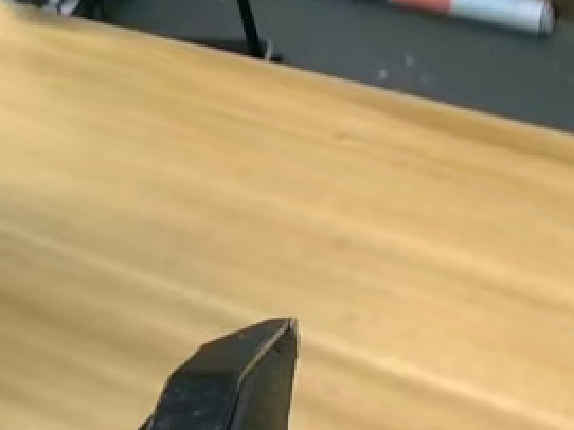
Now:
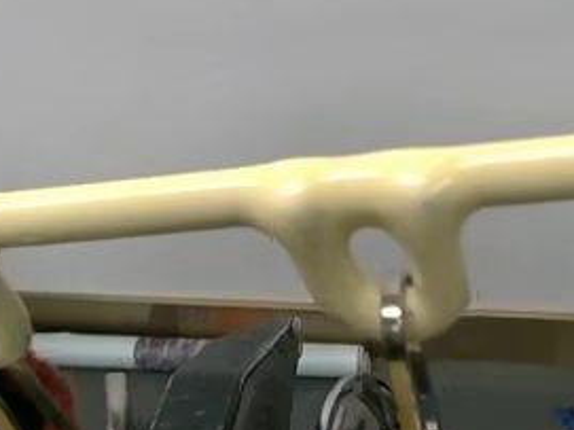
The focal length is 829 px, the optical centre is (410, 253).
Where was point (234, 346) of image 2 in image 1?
on the gripper
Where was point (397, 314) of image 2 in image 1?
moved
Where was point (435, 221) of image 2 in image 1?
moved
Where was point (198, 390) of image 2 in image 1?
on the gripper
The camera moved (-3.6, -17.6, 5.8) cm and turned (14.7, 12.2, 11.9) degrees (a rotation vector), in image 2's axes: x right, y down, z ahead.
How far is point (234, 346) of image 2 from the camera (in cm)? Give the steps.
Match in image 1: it moves with the camera, so can't triangulate
Estimated depth: about 8.9 cm
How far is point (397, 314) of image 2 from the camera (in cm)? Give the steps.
Match in image 1: it moved, so can't triangulate
Estimated depth: about 10.6 cm
